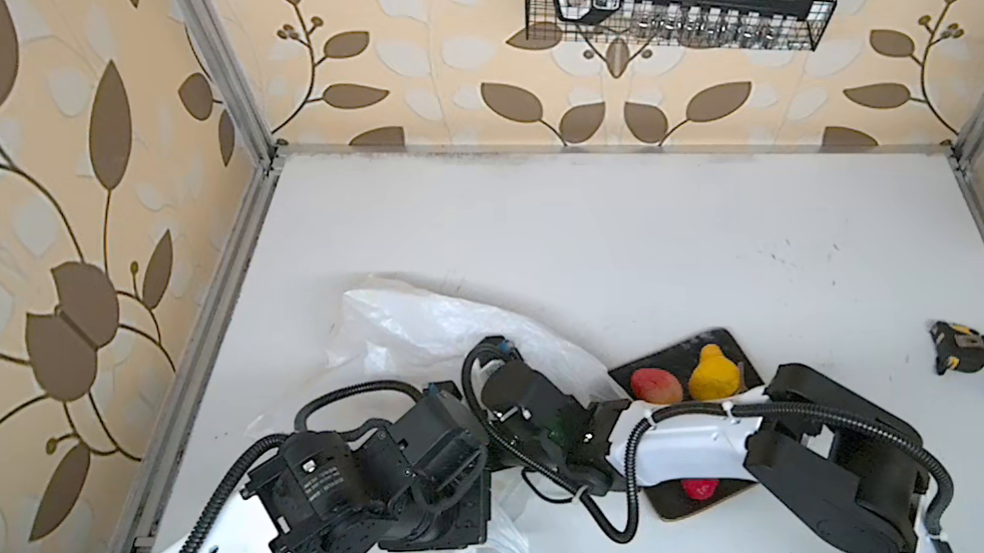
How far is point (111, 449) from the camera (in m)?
0.886
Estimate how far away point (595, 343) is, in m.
1.017
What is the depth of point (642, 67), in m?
1.143
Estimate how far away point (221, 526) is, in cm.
48.0
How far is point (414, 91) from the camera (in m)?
1.185
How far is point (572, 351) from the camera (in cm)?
88.0
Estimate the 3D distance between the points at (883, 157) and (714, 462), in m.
0.836
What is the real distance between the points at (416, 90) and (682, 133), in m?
0.445
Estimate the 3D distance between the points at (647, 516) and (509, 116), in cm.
66.3
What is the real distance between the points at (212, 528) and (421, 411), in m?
0.156
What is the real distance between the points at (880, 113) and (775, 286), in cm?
36.2
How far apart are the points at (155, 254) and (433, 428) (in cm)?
62.6
